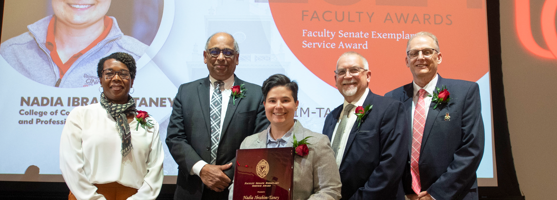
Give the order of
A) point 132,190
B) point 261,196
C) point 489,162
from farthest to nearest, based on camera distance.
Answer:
point 489,162 → point 132,190 → point 261,196

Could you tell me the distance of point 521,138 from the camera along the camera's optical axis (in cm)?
417

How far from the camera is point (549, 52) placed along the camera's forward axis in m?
4.31

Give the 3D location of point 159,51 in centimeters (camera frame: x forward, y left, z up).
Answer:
(409, 134, 54)

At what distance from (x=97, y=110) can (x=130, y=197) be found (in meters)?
0.62

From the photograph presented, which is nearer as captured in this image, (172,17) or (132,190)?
(132,190)

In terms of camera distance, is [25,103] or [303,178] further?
[25,103]

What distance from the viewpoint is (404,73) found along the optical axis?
4.10 meters

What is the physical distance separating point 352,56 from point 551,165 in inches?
125

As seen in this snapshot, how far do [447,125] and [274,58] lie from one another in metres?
2.08

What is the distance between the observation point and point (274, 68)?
4086 millimetres

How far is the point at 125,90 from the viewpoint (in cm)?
255

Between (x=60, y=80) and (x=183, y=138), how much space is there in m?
2.25

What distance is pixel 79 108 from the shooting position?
2.42 metres

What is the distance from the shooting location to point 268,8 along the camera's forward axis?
4.19 m

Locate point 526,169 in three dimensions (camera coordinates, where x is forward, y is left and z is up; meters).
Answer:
(4.13, -2.83, -0.79)

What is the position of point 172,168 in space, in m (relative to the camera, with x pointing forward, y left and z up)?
(3.95, 1.15, -0.75)

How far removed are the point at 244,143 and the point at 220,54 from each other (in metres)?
0.84

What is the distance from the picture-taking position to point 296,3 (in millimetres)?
4207

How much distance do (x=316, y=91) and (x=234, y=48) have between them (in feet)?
4.85

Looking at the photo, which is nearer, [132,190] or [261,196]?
[261,196]

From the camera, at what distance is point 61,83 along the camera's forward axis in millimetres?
4051

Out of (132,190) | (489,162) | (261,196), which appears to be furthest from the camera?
(489,162)
